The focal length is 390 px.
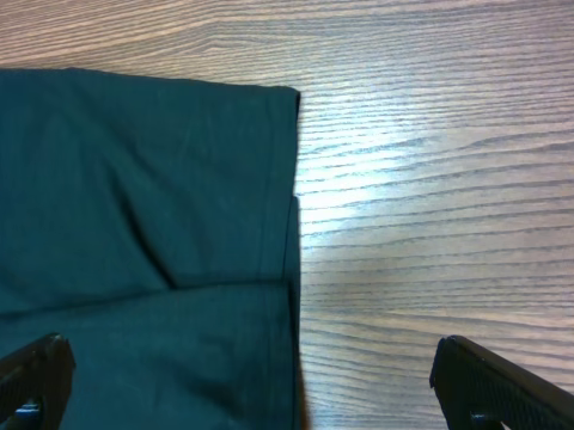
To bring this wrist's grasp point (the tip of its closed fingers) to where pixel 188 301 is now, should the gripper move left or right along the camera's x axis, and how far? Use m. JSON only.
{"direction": "left", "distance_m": 0.067}

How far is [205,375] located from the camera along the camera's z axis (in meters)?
0.290

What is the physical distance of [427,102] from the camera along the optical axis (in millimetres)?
275

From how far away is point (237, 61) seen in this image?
0.295m

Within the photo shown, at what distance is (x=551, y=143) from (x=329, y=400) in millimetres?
228

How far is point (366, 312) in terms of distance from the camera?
0.915 feet

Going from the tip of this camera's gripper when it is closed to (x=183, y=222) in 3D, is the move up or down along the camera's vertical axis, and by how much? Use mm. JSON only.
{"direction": "up", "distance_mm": 28}

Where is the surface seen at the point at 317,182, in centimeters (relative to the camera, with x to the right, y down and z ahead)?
(2.1, -2.4, 28.5)

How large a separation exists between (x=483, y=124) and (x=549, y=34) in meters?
0.069

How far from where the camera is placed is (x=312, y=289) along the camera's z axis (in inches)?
11.19

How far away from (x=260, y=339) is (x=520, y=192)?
8.01 inches

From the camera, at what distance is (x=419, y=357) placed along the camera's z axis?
27.4 cm

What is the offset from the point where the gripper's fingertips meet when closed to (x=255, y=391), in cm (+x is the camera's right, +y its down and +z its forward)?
(-1.5, 9.5, 18.9)

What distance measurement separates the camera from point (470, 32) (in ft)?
0.892

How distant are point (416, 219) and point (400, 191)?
0.072ft

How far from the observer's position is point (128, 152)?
0.304 meters

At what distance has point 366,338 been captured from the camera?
27.8cm

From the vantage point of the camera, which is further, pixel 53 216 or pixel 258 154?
pixel 53 216

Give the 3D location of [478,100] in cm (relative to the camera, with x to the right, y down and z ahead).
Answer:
(12.8, -7.7, 27.1)

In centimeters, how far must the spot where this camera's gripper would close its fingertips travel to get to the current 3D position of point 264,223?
19.7

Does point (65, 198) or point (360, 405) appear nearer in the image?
point (360, 405)

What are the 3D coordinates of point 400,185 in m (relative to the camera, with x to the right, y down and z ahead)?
(0.077, -0.020, 0.277)

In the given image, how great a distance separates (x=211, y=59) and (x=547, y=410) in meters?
0.296

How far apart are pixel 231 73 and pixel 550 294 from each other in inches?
10.52

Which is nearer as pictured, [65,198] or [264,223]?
[264,223]
